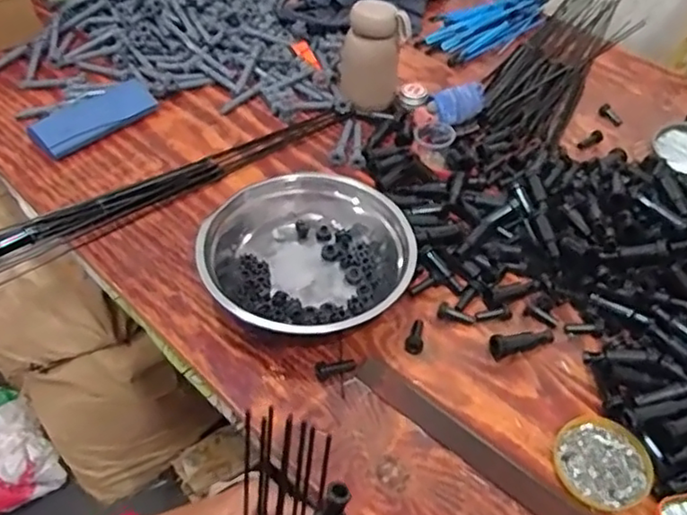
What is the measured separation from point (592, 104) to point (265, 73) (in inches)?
19.64

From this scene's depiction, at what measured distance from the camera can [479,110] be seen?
892 millimetres

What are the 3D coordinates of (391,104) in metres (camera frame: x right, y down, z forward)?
(0.071, -0.225, 0.925)

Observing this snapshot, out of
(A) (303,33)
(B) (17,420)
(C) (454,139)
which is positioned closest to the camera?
(C) (454,139)

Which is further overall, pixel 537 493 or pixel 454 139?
pixel 454 139

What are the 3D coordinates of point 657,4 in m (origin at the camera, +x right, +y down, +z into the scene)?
(0.879, -0.709, 1.758)

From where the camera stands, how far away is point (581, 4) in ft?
3.99

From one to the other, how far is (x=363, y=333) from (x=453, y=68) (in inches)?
21.67

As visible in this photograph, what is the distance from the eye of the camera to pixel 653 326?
63.7 centimetres

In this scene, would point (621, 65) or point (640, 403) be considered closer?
point (640, 403)

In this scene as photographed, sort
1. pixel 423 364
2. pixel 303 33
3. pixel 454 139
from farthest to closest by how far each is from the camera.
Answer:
pixel 303 33 > pixel 454 139 > pixel 423 364

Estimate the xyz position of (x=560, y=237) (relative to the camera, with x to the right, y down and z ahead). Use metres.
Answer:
(0.247, -0.023, 0.716)

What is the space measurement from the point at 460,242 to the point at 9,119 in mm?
630

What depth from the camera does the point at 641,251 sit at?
67.7cm

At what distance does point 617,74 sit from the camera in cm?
103.0

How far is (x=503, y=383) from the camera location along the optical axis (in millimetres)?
625

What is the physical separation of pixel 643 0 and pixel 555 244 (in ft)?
4.70

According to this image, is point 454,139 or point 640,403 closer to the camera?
point 640,403

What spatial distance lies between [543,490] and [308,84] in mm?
640

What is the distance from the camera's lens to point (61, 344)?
1.05 meters

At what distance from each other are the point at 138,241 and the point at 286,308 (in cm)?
20.2

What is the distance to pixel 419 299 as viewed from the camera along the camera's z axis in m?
0.69

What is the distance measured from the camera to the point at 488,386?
622 mm
